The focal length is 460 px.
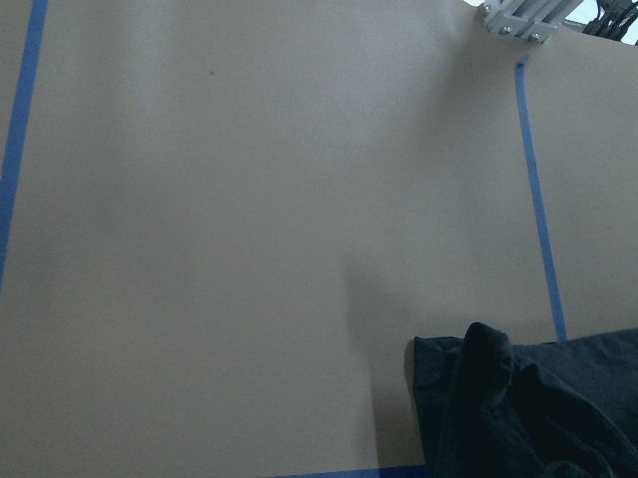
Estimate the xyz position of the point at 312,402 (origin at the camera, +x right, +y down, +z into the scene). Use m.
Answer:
(-0.005, 0.105, 0.303)

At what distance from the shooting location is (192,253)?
309mm

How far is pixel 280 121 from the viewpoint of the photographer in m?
0.35

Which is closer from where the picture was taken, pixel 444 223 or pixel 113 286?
pixel 113 286

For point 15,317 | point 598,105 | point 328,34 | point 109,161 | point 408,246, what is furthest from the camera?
point 598,105

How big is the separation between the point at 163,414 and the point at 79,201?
0.14 metres

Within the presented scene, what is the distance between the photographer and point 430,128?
0.39 metres

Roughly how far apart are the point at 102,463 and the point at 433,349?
0.719 ft

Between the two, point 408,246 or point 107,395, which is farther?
point 408,246

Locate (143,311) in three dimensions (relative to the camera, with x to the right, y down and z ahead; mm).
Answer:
(-111, 44, 291)

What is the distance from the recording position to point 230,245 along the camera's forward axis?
1.040ft

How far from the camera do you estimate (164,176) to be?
1.044 feet

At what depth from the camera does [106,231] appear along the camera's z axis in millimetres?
298

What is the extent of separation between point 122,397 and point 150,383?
17mm

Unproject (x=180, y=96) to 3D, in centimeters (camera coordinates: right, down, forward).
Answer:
(-10.1, -10.6, 33.8)

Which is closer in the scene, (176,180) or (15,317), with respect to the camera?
(15,317)

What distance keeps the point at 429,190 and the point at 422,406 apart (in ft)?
0.54

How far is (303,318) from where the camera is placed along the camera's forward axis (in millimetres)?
317

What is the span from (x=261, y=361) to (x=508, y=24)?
1.220ft

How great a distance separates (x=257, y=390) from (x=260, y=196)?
0.13 meters

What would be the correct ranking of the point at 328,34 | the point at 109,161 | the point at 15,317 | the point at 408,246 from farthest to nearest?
1. the point at 328,34
2. the point at 408,246
3. the point at 109,161
4. the point at 15,317

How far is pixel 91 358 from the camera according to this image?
276mm

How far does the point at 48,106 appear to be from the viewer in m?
0.31
